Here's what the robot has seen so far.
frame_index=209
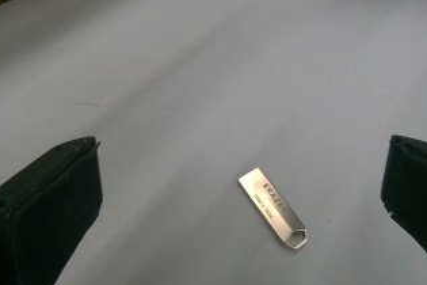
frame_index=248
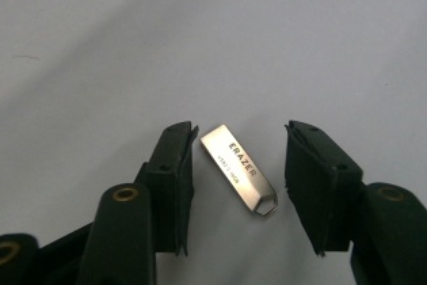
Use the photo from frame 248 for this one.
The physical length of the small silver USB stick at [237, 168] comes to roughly 37 mm.
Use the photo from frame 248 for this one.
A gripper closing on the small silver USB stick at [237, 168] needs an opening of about 11 mm.
